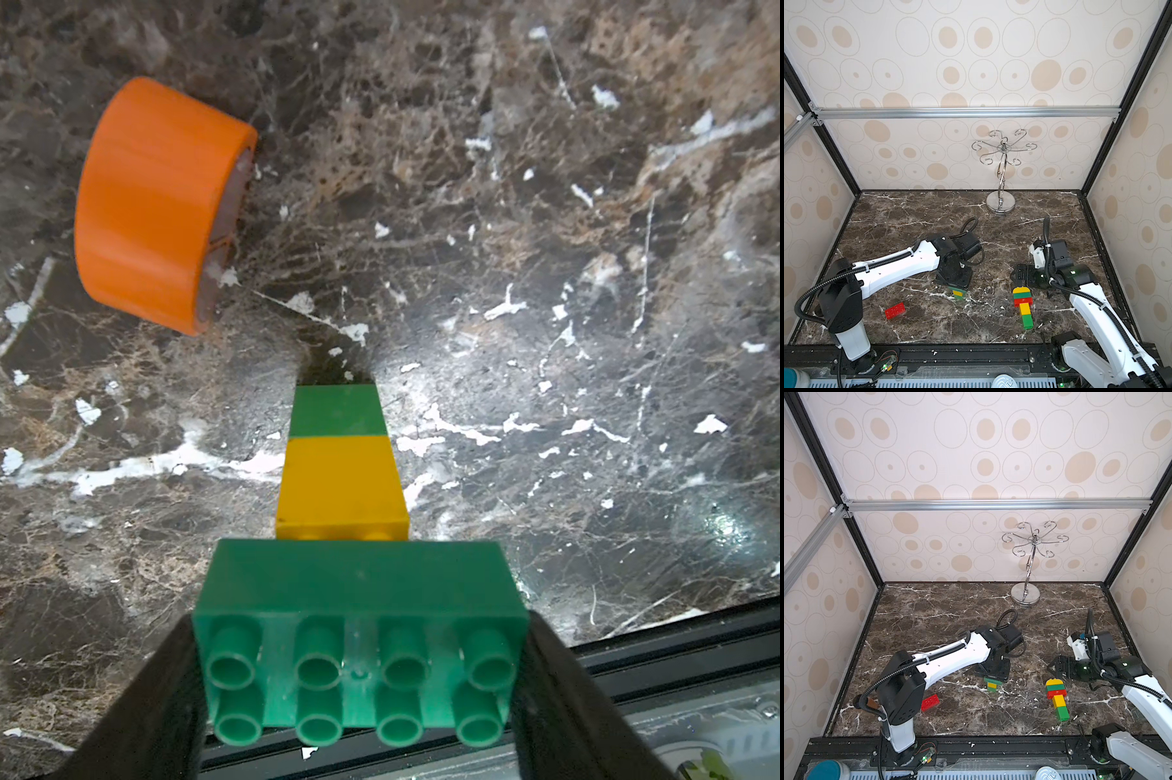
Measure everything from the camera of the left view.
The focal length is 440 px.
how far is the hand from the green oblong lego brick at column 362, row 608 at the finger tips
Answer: ~0.020m
